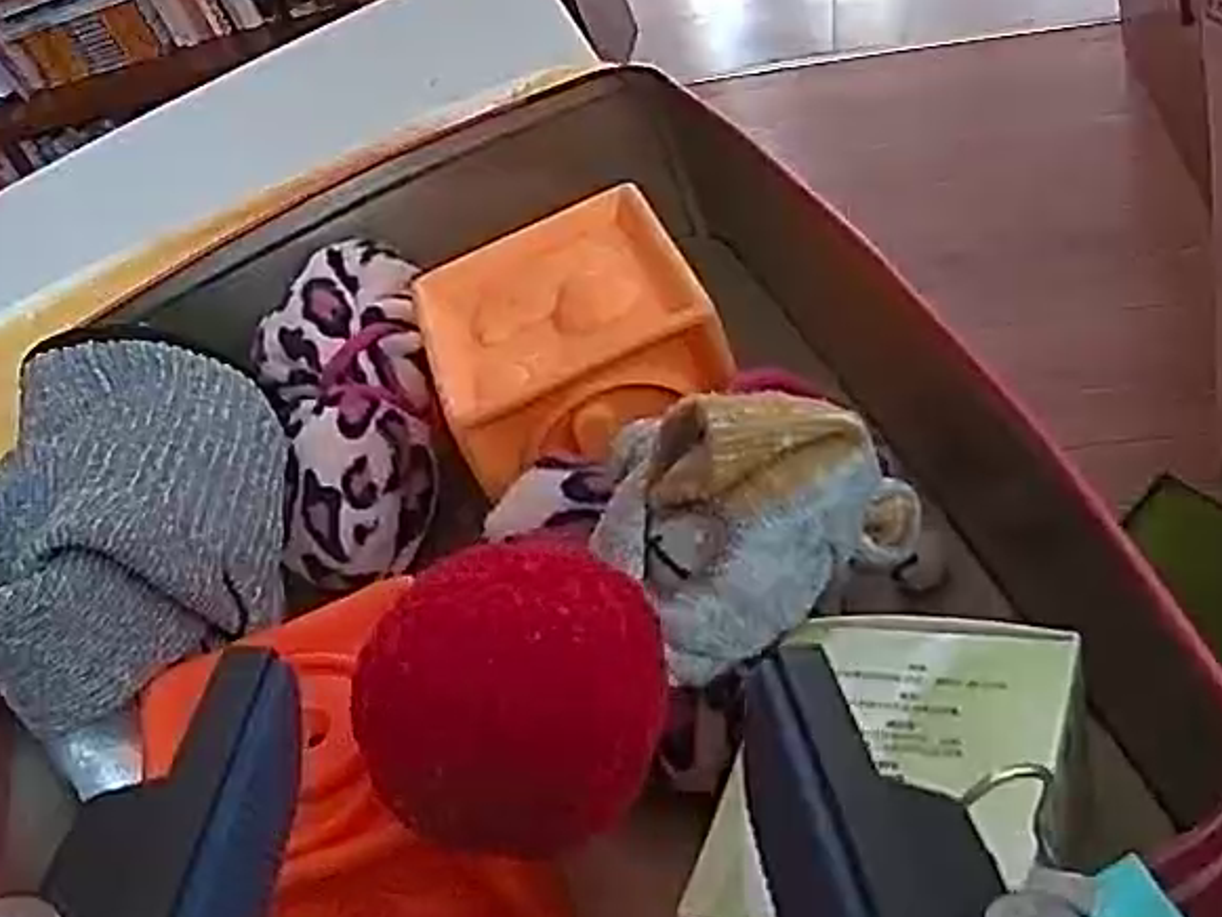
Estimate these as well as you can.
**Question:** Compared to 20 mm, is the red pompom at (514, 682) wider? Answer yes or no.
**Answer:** Yes

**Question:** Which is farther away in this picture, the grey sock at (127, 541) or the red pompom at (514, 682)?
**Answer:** grey sock

